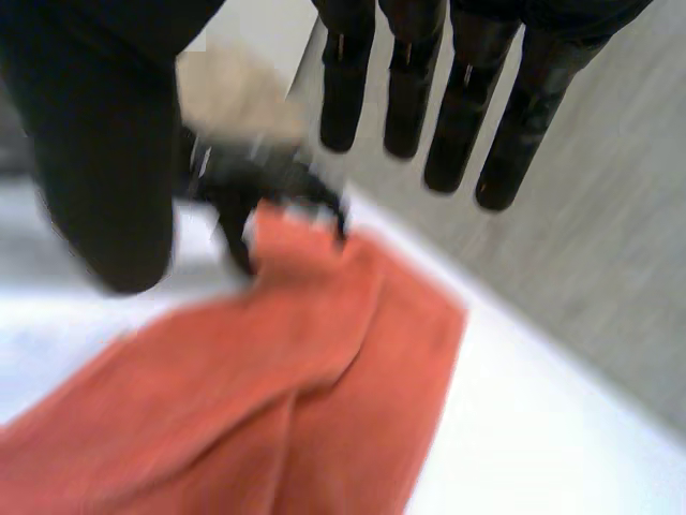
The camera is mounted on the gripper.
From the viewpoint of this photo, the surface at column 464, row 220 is 80 centimetres away.
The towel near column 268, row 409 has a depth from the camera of 33 centimetres.
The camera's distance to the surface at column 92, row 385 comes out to 31 centimetres.
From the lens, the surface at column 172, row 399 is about 32 centimetres away.
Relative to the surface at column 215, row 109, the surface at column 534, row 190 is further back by 15 centimetres.
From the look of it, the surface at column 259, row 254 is 52 centimetres from the camera.
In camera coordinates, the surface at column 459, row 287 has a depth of 67 centimetres.
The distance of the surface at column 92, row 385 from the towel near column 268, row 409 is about 13 centimetres.
